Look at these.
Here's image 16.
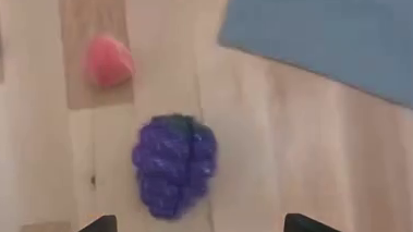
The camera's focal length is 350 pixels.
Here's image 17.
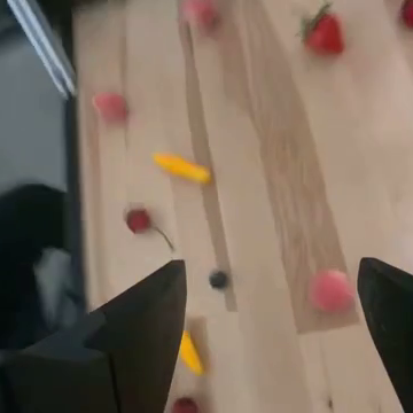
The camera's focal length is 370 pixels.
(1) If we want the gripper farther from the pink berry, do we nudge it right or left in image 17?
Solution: left
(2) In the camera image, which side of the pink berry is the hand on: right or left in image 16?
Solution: right
